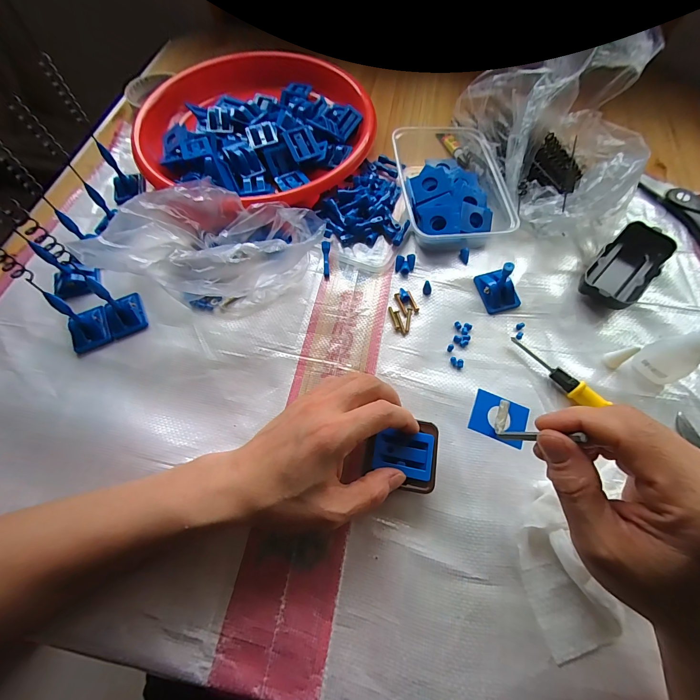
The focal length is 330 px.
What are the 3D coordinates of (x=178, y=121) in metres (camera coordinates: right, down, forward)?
(-0.232, -0.308, 0.452)

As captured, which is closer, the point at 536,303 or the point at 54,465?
the point at 54,465

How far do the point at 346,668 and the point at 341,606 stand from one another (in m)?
0.033

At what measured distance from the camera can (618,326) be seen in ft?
1.102

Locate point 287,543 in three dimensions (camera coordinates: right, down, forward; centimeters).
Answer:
(-4.7, 14.6, 25.2)

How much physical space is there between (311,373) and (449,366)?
131 mm

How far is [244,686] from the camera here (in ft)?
0.721

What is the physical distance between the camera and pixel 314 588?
0.785 feet

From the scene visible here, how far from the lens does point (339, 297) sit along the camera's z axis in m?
0.353

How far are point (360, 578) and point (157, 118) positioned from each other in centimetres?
57.5

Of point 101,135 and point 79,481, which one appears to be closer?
point 79,481

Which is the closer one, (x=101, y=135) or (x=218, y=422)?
(x=218, y=422)

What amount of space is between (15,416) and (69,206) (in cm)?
27.1

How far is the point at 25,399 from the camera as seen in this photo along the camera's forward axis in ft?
1.000

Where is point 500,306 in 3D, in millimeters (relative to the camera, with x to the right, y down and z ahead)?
(153, -44, 340)

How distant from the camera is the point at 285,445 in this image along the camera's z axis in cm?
21.6

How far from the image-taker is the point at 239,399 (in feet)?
1.011

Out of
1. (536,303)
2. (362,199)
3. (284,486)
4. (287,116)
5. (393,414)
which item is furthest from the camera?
(287,116)

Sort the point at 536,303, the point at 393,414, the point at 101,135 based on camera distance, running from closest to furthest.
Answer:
the point at 393,414, the point at 536,303, the point at 101,135

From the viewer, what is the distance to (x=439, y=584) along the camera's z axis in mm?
241

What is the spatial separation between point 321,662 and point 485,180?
1.564ft

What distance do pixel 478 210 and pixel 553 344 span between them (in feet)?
0.550

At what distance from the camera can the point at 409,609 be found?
9.24 inches
